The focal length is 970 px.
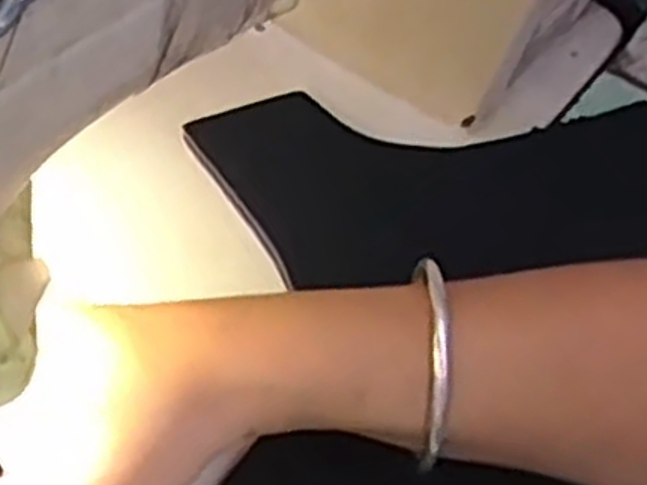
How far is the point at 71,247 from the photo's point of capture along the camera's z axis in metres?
0.358

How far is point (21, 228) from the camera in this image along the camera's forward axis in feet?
0.670

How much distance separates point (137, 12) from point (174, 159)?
8.00 inches

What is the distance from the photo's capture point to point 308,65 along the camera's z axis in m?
0.416

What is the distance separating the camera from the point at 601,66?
0.460 metres

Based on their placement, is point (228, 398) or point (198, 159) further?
point (198, 159)

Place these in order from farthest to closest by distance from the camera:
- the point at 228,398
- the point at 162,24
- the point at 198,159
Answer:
1. the point at 198,159
2. the point at 228,398
3. the point at 162,24

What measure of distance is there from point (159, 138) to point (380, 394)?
0.523ft

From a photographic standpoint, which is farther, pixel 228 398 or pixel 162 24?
pixel 228 398

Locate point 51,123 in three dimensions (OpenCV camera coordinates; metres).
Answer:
(-0.050, -0.022, 0.174)

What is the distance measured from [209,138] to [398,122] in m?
0.081

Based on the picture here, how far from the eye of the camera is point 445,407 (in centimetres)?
27.5

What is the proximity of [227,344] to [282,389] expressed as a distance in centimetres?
1.8

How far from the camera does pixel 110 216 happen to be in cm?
36.7

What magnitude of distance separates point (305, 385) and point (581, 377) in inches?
2.85

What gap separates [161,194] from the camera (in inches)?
14.65

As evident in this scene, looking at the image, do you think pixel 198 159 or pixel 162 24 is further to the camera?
pixel 198 159

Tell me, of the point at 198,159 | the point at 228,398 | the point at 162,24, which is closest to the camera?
the point at 162,24

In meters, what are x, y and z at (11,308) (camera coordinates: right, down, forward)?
(-0.064, 0.014, 0.194)

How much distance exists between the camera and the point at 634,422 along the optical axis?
28.5 centimetres

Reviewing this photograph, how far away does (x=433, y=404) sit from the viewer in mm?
275

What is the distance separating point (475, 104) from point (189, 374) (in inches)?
8.04

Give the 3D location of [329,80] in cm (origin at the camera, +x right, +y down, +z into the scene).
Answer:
(0.2, -6.7, 41.1)
